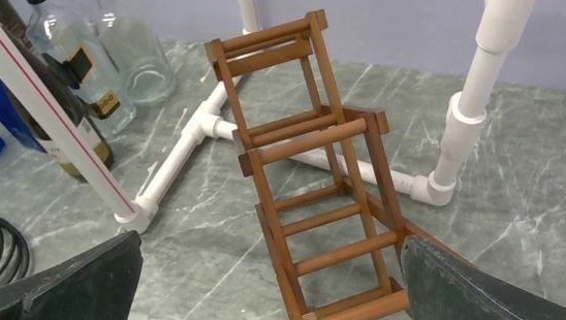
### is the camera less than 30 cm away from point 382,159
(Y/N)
N

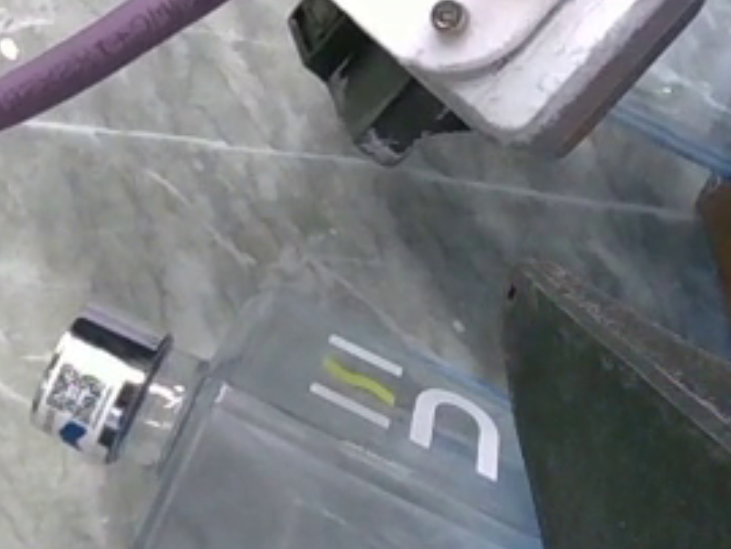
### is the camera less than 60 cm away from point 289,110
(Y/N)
Y

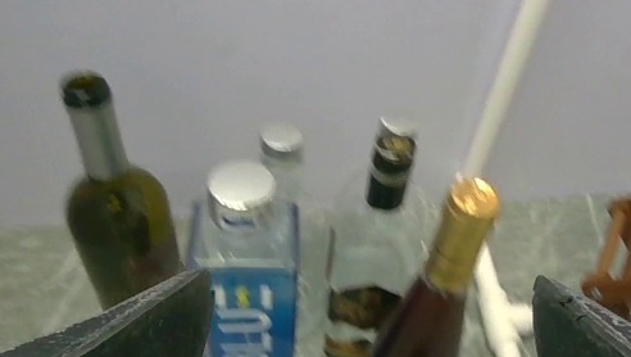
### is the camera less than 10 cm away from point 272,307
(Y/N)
N

